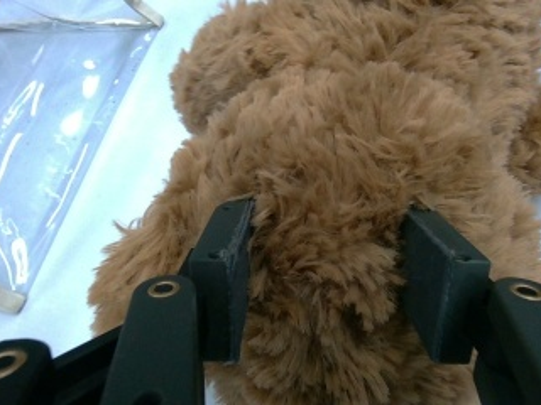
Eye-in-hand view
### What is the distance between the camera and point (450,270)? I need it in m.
Approximately 0.07 m.

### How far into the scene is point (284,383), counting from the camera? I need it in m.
That's 0.09 m.

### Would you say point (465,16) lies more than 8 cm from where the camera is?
yep

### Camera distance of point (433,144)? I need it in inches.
Its depth is about 4 in.

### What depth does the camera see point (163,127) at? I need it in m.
Depth: 0.27 m.

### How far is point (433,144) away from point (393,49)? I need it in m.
Estimated: 0.06 m.

